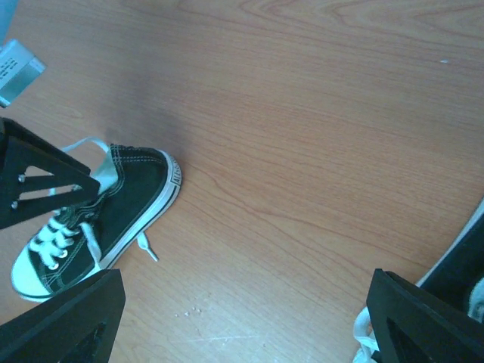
(1) does the gripper need to shift left to line up with the shoe seen at (88, 234)
Reply YES or NO.
Solution: YES
(2) Depth of the shoe seen at (88, 234) from the viewer?
Solution: 30.7cm
